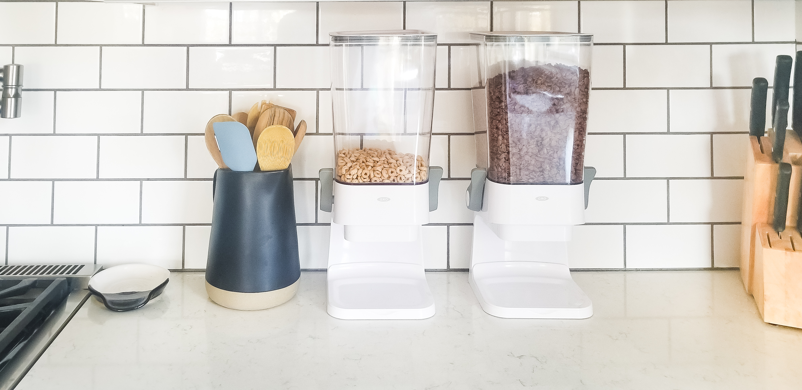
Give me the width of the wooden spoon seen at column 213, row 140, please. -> 2.1 inches
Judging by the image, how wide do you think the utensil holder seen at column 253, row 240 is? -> 5.2 inches
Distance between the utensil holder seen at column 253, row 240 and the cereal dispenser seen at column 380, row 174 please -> 8.5 inches
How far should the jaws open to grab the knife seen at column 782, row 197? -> 0.8 inches
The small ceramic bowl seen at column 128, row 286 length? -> 5.3 inches
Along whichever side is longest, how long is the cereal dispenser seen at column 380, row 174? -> 17.1 inches
